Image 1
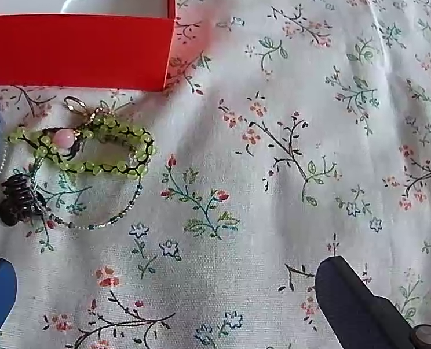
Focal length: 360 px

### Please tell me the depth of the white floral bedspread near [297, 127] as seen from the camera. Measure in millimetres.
217

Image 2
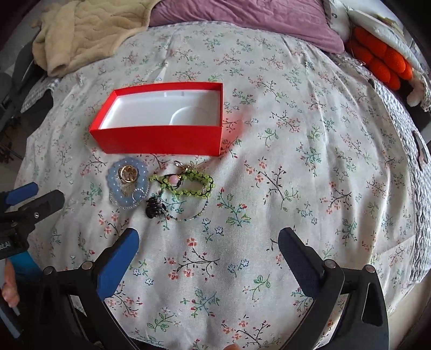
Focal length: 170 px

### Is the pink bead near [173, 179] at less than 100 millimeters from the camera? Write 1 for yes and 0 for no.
0

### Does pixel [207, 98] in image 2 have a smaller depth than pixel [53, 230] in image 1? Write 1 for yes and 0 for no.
0

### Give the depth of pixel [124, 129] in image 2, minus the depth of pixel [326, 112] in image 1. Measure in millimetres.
-53

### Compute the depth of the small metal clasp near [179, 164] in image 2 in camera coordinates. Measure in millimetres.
216

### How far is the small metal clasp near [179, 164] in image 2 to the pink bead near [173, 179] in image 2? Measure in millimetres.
23

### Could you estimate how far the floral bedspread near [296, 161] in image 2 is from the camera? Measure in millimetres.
213

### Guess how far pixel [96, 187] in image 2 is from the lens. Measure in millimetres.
202

